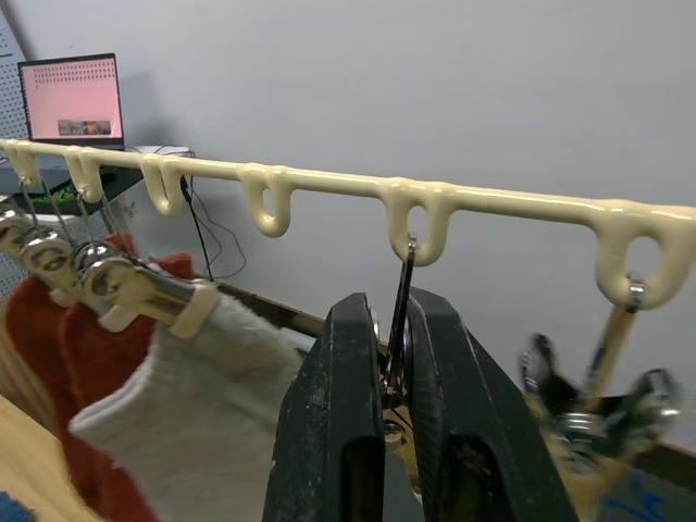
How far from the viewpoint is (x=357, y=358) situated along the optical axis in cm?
7.1

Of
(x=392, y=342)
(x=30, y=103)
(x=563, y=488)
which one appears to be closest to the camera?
(x=563, y=488)

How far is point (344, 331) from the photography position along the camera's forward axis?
78 mm

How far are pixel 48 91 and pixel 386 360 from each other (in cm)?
134.4

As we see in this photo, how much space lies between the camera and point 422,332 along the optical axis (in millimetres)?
79

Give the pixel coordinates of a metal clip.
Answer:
(401, 285)

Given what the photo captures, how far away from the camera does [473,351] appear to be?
0.240 feet

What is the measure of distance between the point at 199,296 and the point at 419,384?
0.09 meters

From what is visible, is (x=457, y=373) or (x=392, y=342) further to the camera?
(x=392, y=342)

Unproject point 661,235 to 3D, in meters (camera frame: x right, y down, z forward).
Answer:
(0.067, -0.005, 0.089)

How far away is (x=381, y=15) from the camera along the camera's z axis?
765mm

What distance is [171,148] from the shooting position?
1047 mm

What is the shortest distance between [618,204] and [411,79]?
0.78 m

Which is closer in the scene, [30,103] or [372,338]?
[372,338]

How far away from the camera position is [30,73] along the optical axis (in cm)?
109.0

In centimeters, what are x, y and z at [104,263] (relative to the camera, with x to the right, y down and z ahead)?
(-7.7, 0.2, 13.3)

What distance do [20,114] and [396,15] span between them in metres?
1.17

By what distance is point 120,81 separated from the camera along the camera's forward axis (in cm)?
116.4
